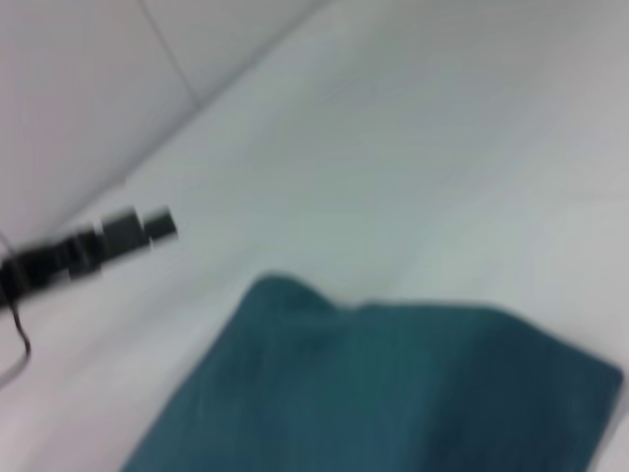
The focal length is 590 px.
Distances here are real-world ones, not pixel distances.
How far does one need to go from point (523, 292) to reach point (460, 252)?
6.3 cm

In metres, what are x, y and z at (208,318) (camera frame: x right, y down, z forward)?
(-0.092, 0.065, 0.492)

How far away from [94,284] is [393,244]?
0.344 metres

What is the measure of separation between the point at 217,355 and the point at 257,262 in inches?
4.56

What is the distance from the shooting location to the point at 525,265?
384 millimetres

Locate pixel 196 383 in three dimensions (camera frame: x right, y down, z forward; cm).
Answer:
(-8.6, 10.1, 41.6)

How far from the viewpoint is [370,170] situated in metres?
0.562

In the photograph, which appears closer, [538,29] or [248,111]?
[538,29]

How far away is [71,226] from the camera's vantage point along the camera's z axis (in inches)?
31.27

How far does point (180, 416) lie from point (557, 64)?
44.9 centimetres

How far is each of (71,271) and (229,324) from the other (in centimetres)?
12.0

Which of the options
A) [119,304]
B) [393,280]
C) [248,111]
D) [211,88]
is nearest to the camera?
[393,280]

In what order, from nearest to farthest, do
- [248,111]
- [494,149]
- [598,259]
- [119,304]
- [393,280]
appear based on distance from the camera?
[598,259], [393,280], [494,149], [119,304], [248,111]

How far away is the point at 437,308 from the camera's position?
36.9 cm

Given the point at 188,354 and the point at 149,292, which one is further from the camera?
the point at 149,292

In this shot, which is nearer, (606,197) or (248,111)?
(606,197)

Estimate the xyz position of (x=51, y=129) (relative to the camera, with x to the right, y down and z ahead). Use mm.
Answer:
(-391, -160, 877)

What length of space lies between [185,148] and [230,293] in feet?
1.267

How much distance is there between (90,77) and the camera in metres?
0.905

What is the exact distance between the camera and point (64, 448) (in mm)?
445

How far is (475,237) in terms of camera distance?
16.75 inches

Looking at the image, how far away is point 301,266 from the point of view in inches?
19.31

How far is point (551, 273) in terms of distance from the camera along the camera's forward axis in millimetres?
369
